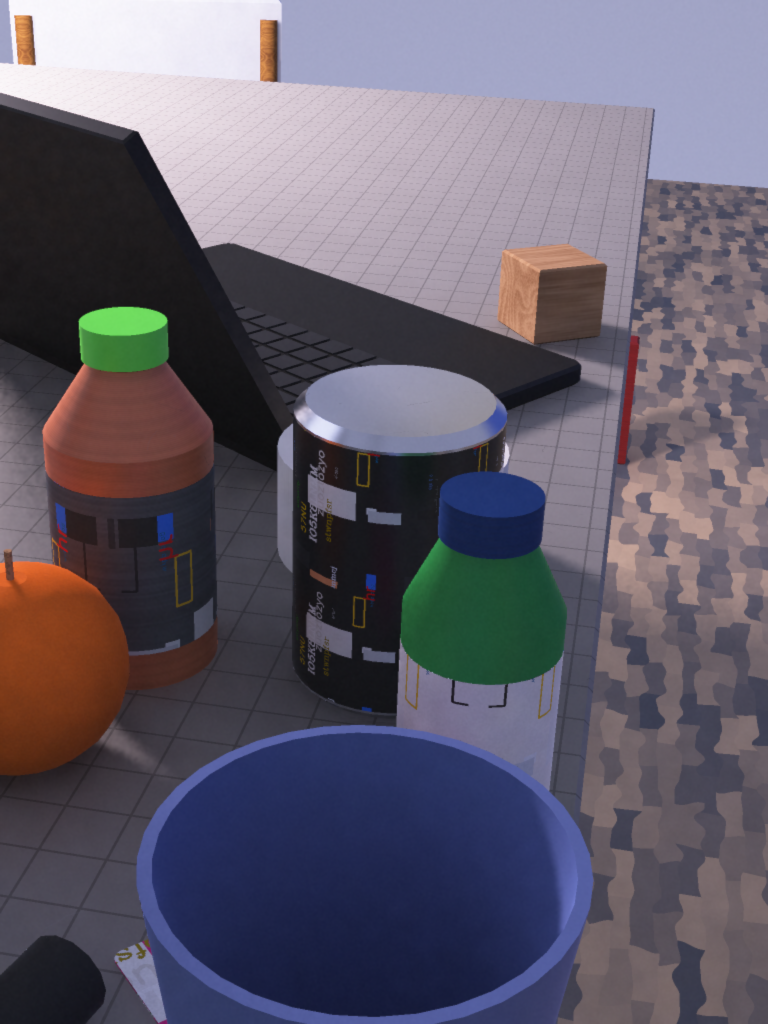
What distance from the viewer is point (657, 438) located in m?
2.904

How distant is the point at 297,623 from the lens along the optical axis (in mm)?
520

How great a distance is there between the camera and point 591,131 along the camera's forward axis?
4.751 feet

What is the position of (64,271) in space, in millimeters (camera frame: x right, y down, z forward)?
(-154, -116, 692)

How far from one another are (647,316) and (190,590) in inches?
126.08

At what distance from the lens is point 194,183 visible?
1.204 meters

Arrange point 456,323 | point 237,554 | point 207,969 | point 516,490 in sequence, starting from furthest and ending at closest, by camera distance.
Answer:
1. point 456,323
2. point 237,554
3. point 516,490
4. point 207,969

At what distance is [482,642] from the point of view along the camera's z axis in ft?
1.321

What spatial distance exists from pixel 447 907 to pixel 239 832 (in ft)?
0.172

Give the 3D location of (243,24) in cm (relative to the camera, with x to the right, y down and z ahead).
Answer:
(-22.2, -77.1, 227.4)

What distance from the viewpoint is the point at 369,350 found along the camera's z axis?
82.1cm

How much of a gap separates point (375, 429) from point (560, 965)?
23.7 cm

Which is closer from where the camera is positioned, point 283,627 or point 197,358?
point 283,627

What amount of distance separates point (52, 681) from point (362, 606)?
0.354 ft

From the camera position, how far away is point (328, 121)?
1.449 metres

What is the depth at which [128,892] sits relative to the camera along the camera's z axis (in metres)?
0.430

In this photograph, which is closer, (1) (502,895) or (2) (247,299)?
(1) (502,895)

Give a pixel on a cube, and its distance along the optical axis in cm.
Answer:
[551, 293], 86.2 cm
